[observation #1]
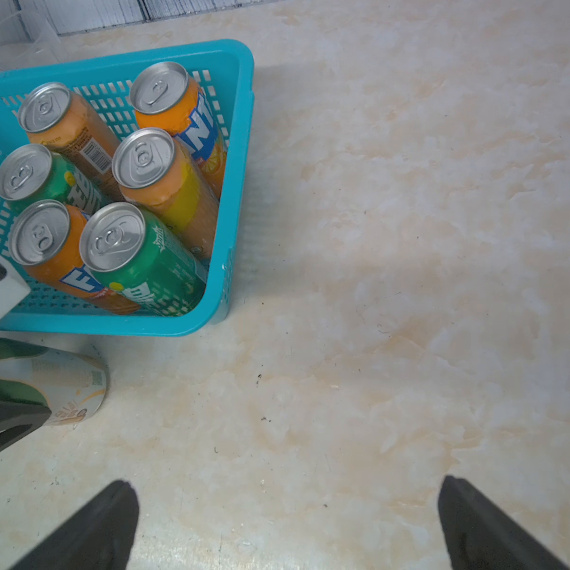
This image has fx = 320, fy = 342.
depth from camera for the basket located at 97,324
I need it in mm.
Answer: 232 millimeters.
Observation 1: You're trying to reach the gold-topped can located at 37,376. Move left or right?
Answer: Left.
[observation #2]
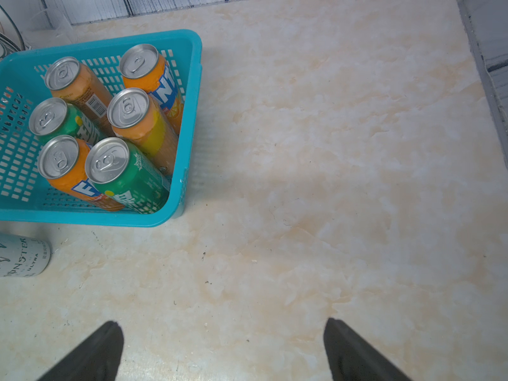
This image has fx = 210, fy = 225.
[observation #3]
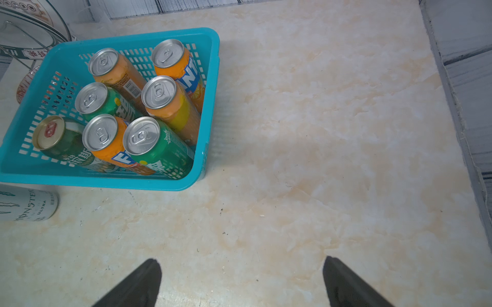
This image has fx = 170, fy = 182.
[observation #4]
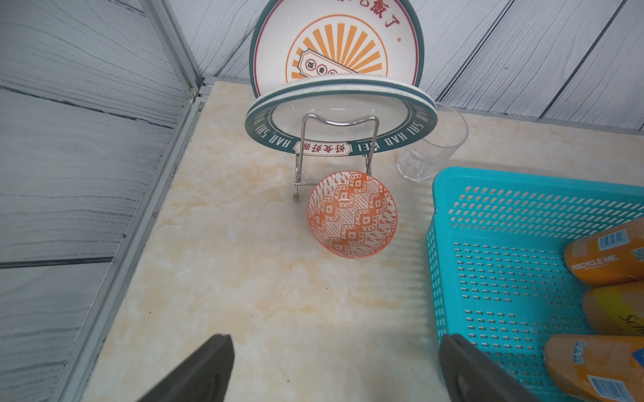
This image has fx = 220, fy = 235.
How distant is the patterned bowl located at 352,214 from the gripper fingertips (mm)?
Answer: 244 millimeters.
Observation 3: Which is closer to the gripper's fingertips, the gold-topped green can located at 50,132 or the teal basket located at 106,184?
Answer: The teal basket.
